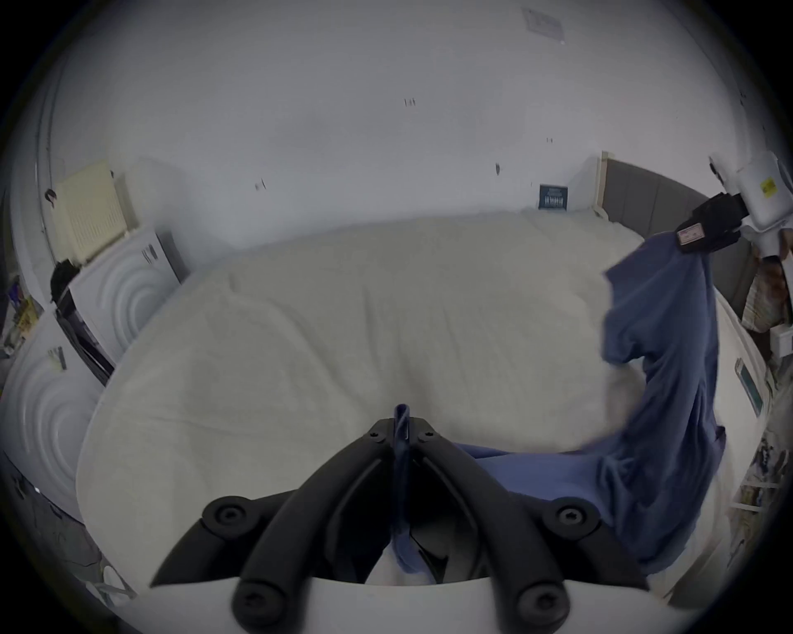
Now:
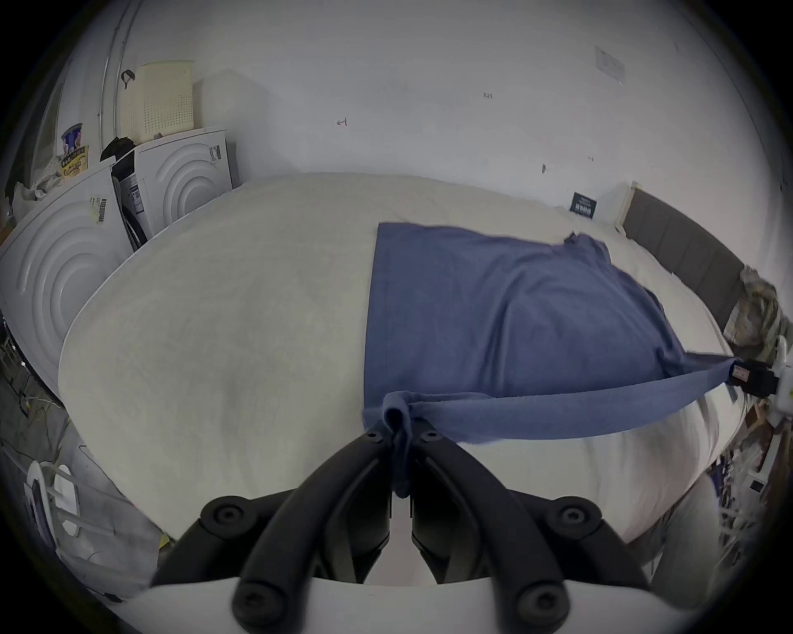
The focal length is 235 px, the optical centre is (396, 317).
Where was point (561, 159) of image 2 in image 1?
[516, 152]
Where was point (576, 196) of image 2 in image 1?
[543, 188]
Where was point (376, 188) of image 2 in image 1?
[294, 274]
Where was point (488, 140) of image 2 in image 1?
[425, 156]
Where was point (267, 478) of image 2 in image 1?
out of view
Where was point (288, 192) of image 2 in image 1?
[210, 301]
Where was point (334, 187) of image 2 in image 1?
[253, 282]
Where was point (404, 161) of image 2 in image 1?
[336, 210]
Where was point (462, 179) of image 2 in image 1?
[406, 210]
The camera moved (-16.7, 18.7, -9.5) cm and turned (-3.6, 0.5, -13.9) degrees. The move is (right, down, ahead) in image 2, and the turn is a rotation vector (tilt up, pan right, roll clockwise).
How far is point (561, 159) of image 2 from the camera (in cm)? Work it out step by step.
Same point in image 1: (516, 152)
Lens distortion: too large to triangulate
Estimated depth ≈ 80.4 cm
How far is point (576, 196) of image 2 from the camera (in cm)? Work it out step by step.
Same point in image 1: (543, 188)
Lens distortion: too large to triangulate
Estimated depth ≈ 90.5 cm
